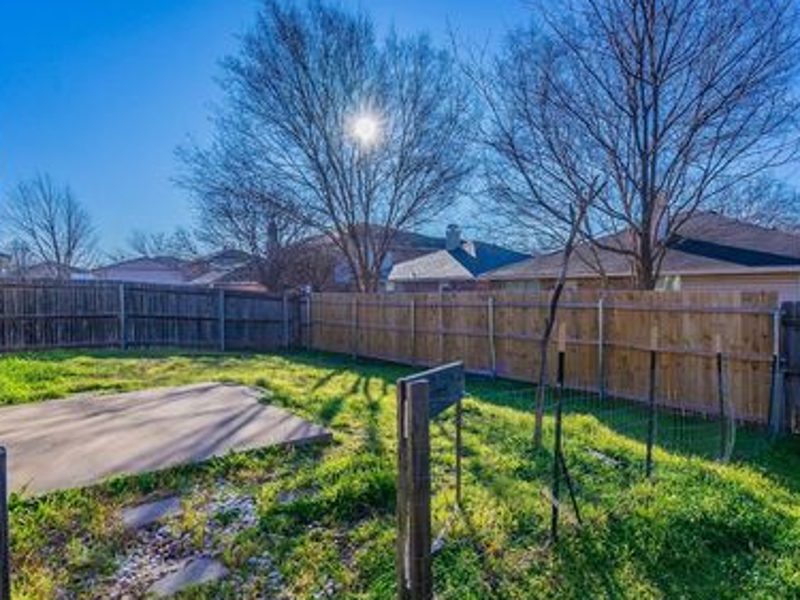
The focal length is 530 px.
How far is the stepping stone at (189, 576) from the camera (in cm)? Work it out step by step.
Opposite edges: (149, 589), (225, 565)
True span ≈ 37.3 cm
Span in the image = √((225 − 149)² + (589 − 565)²) = 80 px
Depth = focal length × true span / span in the image = 530 × 37.3 / 80 = 247.1 cm
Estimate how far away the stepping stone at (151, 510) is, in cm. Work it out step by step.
Opposite edges: (121, 521), (181, 502)
True span ≈ 36.7 cm
Span in the image = √((181 − 121)² + (521 − 502)²) = 63 px
Depth = focal length × true span / span in the image = 530 × 36.7 / 63 = 308.7 cm
